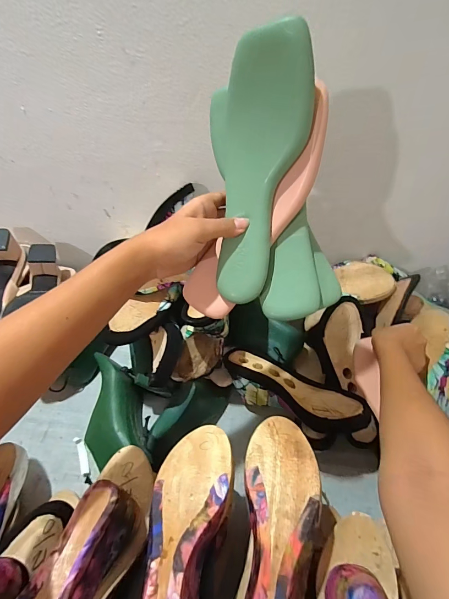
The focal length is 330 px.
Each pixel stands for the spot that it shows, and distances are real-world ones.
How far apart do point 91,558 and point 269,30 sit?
0.470 m

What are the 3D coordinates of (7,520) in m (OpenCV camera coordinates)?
(-0.272, 0.278, 0.417)

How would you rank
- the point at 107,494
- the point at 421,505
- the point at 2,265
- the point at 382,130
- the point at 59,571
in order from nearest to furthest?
the point at 421,505, the point at 59,571, the point at 107,494, the point at 382,130, the point at 2,265

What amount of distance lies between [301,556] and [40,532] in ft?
0.955

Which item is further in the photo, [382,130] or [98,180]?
[98,180]

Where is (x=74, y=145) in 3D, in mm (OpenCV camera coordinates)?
(-240, -246, 528)

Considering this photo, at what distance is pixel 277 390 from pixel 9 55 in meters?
0.608

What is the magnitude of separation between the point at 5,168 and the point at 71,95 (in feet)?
0.649

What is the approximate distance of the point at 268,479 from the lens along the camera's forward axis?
336 millimetres

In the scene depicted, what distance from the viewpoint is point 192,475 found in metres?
0.346

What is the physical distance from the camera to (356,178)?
544 millimetres

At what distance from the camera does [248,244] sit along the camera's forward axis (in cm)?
32.2

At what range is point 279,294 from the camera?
0.331 m

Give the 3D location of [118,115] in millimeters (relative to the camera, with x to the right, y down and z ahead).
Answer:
(-157, -272, 492)

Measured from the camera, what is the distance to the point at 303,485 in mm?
329

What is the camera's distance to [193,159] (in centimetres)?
52.8

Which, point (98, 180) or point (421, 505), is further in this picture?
point (98, 180)

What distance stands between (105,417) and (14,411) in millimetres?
319

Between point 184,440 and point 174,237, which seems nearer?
point 174,237

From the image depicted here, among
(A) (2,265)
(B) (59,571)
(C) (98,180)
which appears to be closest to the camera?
(B) (59,571)

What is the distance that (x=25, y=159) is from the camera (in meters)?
0.557

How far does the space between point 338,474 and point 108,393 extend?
405 mm

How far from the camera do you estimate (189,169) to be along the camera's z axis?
1.770 feet
